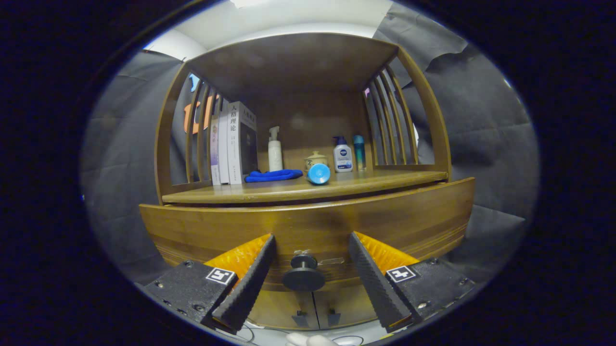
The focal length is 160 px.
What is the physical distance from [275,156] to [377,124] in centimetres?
35.9

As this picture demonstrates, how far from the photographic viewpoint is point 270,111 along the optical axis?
0.518 m

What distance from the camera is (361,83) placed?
44.0cm

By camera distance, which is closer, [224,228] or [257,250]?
[257,250]

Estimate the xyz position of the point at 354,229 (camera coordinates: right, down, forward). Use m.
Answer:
(0.044, 0.065, 0.147)

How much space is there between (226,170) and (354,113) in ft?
1.606

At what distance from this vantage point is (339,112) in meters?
0.524

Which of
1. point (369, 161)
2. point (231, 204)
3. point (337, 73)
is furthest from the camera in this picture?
point (369, 161)

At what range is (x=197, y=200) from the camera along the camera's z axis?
17.6cm

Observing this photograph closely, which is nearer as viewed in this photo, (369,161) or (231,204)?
(231,204)

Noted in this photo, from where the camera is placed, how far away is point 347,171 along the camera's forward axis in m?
0.509

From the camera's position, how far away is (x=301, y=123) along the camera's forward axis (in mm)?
526

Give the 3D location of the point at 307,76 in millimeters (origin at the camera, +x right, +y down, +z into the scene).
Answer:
(-15, -363, 393)

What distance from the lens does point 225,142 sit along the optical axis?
366mm

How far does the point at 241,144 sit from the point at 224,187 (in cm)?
15.2

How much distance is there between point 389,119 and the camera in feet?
1.218

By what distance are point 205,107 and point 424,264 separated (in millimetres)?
540

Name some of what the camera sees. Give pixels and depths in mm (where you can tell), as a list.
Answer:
- white pump bottle (275, 150): 487 mm
- blue cloth (273, 175): 397 mm
- lotion bottle (343, 154): 505 mm
- countertop (298, 188)
- light-blue cylinder (318, 173): 226 mm
